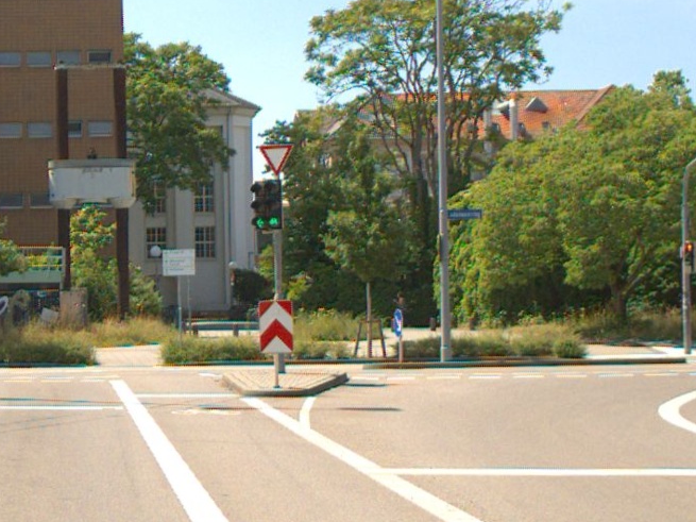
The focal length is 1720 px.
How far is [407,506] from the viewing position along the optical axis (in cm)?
1277

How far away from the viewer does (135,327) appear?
64.6 metres

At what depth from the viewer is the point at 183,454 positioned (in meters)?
16.6

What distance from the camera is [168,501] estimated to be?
41.7ft

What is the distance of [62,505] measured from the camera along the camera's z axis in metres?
12.2

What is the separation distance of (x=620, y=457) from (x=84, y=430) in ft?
20.1

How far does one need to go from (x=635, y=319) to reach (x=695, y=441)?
142 ft

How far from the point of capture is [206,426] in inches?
786

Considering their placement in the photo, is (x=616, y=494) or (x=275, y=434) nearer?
(x=616, y=494)

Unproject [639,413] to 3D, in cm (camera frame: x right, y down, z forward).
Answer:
(373, 189, 2301)

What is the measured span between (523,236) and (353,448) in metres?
41.2

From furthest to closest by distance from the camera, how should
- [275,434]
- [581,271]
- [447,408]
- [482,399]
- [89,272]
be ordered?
[89,272], [581,271], [482,399], [447,408], [275,434]

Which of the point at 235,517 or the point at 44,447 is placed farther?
the point at 44,447

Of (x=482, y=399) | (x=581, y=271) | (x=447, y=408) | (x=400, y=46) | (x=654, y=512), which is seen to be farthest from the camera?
(x=400, y=46)

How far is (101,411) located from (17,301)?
138 ft

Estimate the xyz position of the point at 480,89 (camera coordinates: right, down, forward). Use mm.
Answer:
(5987, -7443, 80314)

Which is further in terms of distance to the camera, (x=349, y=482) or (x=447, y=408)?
(x=447, y=408)

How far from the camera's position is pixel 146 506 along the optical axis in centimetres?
1242

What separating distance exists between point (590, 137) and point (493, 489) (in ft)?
155

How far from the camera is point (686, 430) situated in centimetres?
2054

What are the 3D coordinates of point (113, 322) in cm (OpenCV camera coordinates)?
(-906, 228, 6611)

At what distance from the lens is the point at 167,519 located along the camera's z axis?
11807 millimetres

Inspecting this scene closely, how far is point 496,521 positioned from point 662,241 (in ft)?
149
